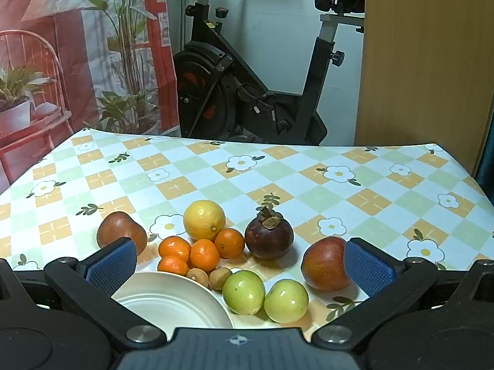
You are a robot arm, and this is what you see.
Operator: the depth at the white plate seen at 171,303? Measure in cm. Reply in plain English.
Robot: Along the camera's viewing axis, the white plate seen at 171,303 is 33.9 centimeters out.
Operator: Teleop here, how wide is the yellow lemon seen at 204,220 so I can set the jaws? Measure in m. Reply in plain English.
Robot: Edge to edge, the yellow lemon seen at 204,220 spans 0.056 meters.
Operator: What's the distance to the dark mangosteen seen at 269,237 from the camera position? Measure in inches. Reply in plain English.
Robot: The dark mangosteen seen at 269,237 appears at a camera distance of 14.7 inches.
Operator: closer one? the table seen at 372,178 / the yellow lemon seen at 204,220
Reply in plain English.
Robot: Of the table seen at 372,178 and the yellow lemon seen at 204,220, nearest the camera position is the yellow lemon.
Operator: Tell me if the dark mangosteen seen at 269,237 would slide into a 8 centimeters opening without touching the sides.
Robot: yes
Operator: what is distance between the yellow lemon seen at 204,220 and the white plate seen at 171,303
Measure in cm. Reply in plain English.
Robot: The straight-line distance between the yellow lemon seen at 204,220 and the white plate seen at 171,303 is 11.3 centimeters.
